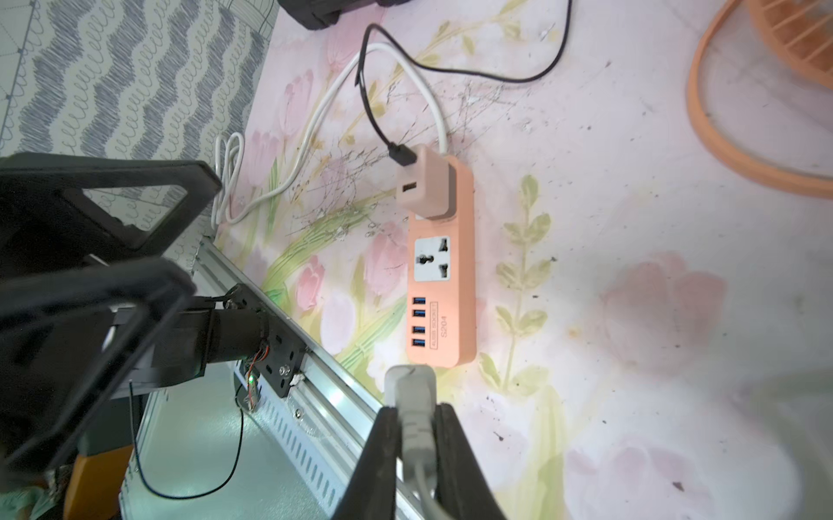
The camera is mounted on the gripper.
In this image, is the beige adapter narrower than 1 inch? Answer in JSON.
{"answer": false}

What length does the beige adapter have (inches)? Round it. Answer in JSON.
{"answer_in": 6}

